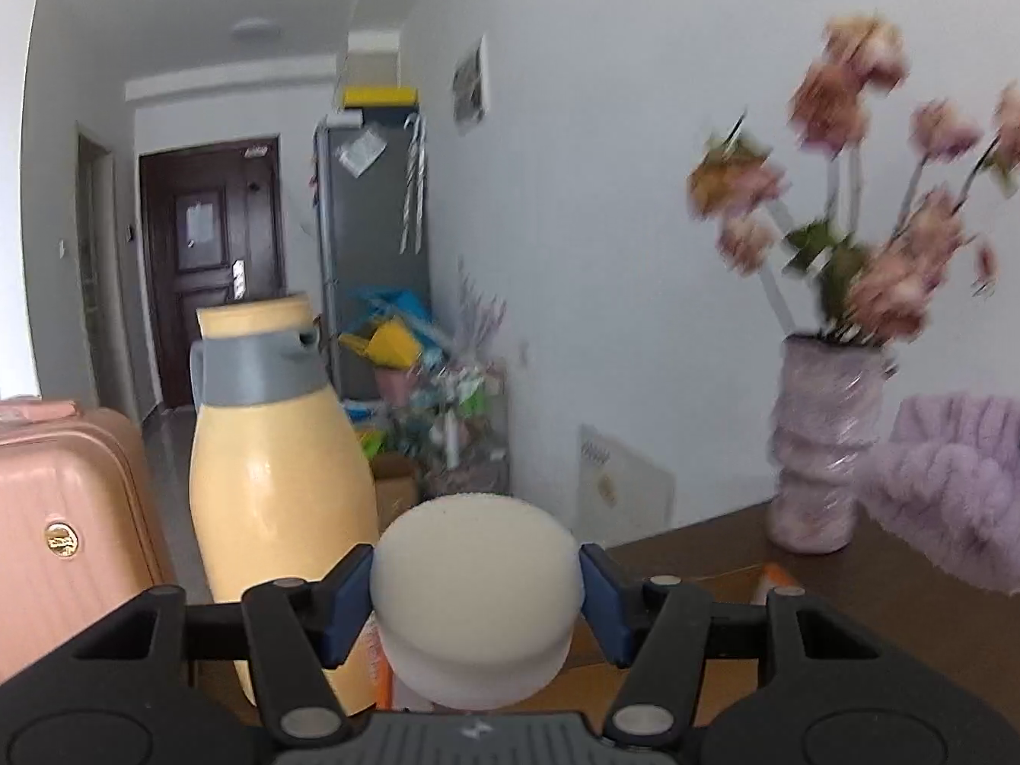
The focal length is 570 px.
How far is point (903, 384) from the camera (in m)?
0.630
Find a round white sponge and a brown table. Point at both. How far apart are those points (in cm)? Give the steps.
Round white sponge: pixel (474, 593), depth ~ 12.2 cm
Brown table: pixel (941, 631), depth ~ 39.1 cm
Offset in the image plane ~ 48.6 cm
Depth offset = 39.1 - 12.2 = 26.9 cm
Straight-line distance = sqrt(offset in the image plane**2 + depth offset**2) = sqrt(48.6**2 + 26.9**2) = 55.5 cm
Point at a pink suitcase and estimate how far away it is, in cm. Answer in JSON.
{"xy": [4, 540], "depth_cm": 28.6}
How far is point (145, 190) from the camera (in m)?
3.735
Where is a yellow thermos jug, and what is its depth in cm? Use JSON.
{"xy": [275, 509], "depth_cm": 34.8}
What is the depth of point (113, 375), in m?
3.392
